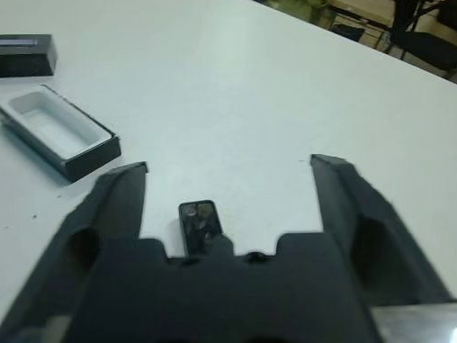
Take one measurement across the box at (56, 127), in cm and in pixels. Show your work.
Physical size ≈ 5.0 cm
Endpoints: (36, 151), (75, 106)
Size in the image = √((75 - 36)² + (151 - 106)²) = 60 px
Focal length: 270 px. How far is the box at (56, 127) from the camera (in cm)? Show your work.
Depth = focal length · physical size / size in the image = 270 · 5.0 / 60 = 22.5 cm
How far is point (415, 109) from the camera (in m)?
0.376
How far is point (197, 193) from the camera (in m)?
0.220
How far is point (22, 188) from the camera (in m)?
0.197
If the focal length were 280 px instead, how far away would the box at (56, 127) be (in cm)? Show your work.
Depth = focal length · physical size / size in the image = 280 · 5.0 / 60 = 23.3 cm
